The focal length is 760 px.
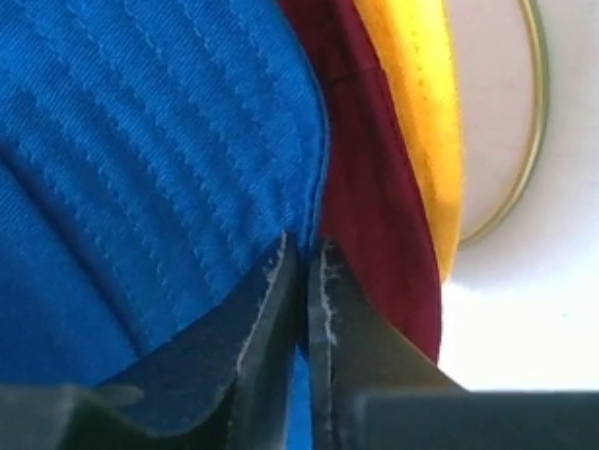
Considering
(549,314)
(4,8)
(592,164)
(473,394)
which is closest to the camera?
(473,394)

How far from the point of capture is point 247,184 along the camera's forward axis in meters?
0.155

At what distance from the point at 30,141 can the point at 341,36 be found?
6.4 cm

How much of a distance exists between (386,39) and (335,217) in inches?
1.54

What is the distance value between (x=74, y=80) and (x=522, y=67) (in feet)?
0.512

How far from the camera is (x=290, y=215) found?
0.157m

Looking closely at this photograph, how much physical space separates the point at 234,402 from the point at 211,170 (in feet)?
0.275

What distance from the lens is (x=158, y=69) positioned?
0.147 metres

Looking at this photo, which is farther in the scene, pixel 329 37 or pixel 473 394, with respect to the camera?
pixel 329 37

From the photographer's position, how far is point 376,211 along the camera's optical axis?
0.164 m

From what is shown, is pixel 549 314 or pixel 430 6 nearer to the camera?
pixel 430 6

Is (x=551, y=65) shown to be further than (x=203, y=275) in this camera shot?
Yes

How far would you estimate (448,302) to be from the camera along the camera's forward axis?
302mm

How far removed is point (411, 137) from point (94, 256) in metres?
0.068

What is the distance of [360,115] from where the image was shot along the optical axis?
0.157 meters

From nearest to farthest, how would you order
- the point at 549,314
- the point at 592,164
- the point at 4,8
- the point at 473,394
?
the point at 473,394 < the point at 4,8 < the point at 592,164 < the point at 549,314

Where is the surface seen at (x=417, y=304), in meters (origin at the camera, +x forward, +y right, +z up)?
(0.172, 0.027, -0.018)

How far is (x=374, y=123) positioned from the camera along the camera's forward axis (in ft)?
0.516

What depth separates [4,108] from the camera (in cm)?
13.8

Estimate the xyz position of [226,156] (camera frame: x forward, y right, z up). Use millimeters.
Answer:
(153, -14, 14)

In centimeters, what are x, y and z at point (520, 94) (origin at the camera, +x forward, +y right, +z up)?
(24.8, 7.4, 4.3)

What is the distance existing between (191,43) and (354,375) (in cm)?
8.6

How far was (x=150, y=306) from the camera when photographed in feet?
0.508
